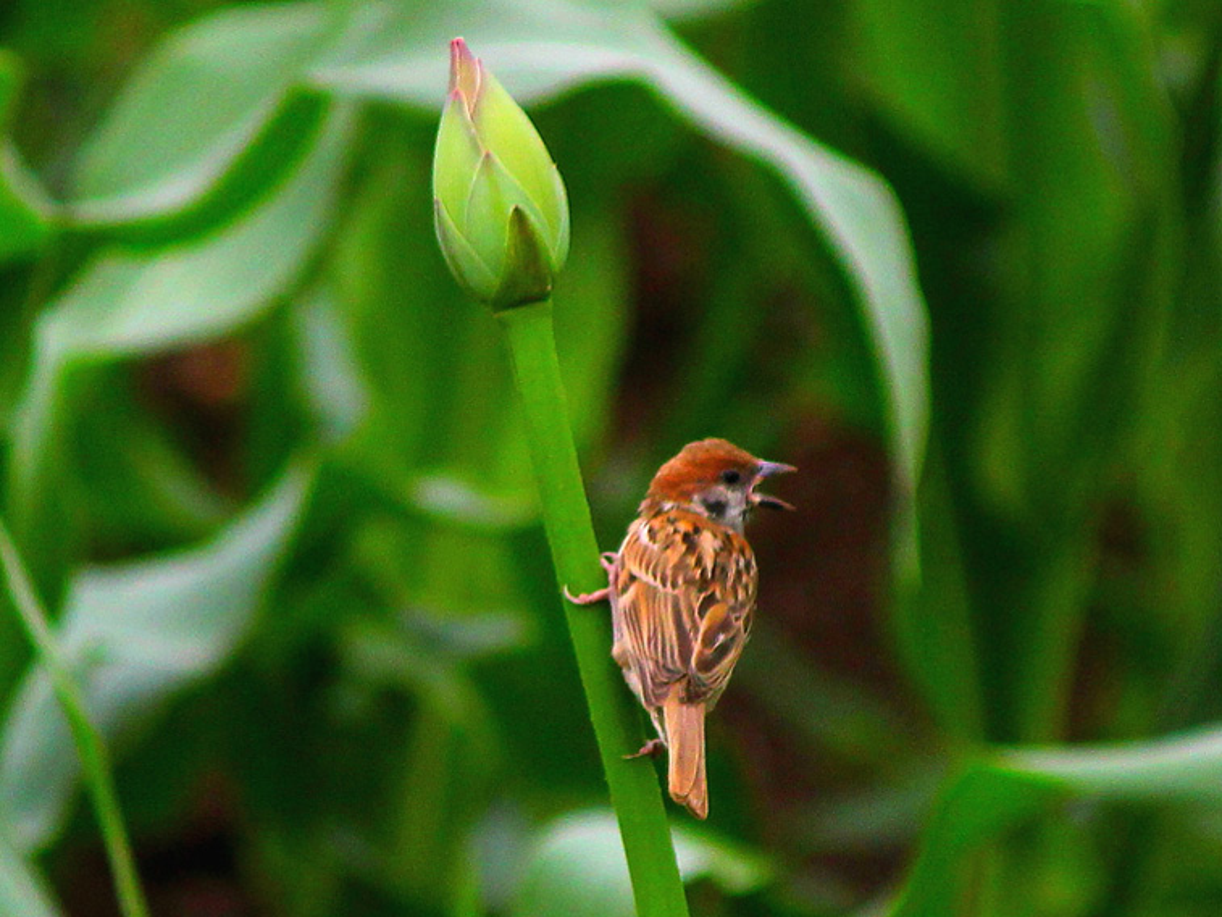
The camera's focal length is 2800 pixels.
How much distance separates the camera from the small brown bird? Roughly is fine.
~101 cm
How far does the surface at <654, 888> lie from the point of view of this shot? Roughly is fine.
~83 cm
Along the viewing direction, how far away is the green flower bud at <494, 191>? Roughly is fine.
~80 cm
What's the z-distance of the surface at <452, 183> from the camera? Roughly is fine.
~80 cm
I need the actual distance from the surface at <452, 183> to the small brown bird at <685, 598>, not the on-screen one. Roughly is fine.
~25 cm
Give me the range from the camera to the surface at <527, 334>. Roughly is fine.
~81 cm
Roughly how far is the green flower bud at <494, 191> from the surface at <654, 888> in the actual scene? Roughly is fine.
~21 cm
